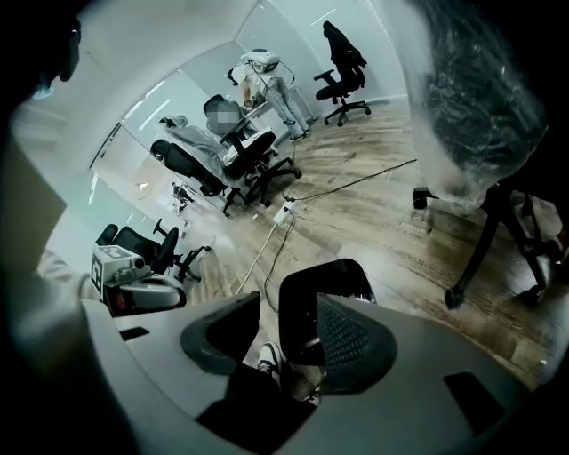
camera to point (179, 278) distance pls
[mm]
1347 millimetres
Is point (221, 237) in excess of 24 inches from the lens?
yes
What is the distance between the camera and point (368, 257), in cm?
49.2 centimetres
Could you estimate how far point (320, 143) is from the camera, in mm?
1348 millimetres
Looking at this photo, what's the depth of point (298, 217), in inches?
34.1 inches
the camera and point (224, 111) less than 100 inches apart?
yes
